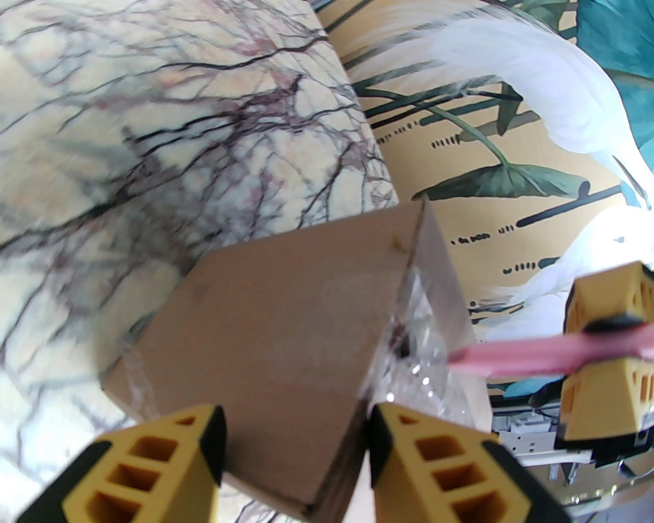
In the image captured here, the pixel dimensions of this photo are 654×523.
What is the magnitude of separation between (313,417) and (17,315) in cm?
16.7

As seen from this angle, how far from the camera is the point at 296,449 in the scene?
0.08m

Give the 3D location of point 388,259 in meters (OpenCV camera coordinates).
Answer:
(0.034, 0.003, 0.126)

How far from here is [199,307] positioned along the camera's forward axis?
0.599 feet

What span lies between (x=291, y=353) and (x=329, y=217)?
29.1 cm

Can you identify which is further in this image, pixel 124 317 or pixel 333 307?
pixel 124 317

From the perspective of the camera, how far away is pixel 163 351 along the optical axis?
16.5cm

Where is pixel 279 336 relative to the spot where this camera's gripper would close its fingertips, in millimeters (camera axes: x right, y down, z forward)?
(-1, -14, 33)

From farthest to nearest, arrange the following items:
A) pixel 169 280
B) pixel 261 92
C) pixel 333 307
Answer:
1. pixel 261 92
2. pixel 169 280
3. pixel 333 307

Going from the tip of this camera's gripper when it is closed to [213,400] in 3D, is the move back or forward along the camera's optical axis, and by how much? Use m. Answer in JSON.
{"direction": "forward", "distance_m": 0.021}

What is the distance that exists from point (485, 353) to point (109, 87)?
0.27m

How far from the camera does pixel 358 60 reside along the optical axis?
542 mm

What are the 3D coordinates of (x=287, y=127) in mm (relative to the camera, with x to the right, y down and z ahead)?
(-11, -135, 357)

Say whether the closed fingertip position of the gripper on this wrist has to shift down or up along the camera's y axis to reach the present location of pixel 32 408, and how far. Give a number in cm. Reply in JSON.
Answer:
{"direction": "down", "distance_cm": 4.3}

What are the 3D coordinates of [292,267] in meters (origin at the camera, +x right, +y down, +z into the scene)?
(-0.002, 0.007, 0.160)

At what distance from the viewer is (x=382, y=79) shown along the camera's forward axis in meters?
0.54

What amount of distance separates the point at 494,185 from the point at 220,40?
0.50 meters

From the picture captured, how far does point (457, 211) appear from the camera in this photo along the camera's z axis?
582 millimetres

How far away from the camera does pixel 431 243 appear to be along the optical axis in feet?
0.45

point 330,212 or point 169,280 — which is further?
point 330,212

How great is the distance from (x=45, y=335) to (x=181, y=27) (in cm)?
28.5

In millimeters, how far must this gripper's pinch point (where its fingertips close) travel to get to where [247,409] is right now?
15

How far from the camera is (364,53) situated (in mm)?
531

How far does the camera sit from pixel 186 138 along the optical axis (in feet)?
0.82

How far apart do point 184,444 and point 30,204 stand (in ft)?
0.56

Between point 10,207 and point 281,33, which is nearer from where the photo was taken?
point 10,207

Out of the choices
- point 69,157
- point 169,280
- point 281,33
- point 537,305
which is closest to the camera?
point 69,157
